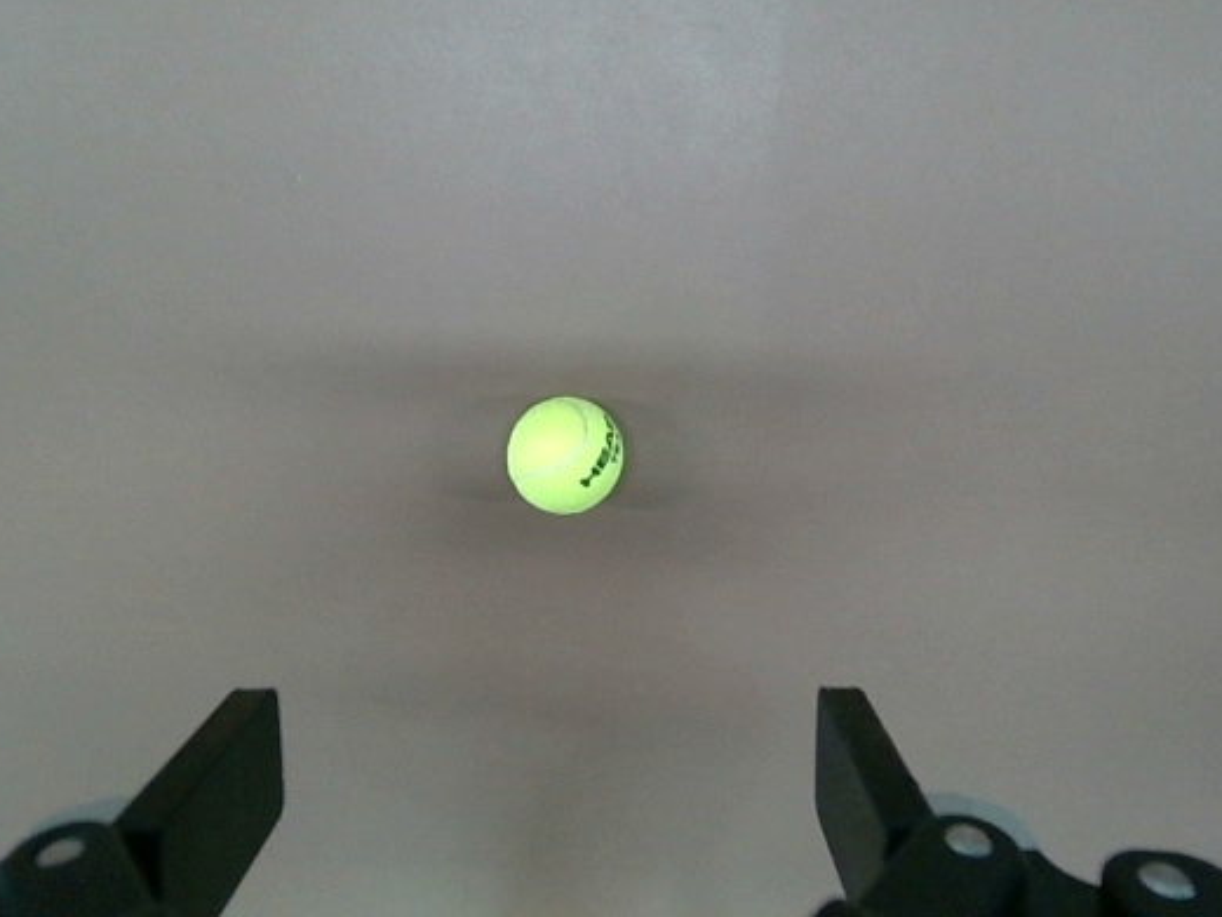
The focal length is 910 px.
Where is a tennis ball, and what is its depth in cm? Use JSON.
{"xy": [567, 440], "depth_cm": 48.5}
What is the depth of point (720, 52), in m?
0.51
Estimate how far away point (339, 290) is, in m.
0.53
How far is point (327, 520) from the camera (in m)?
0.56
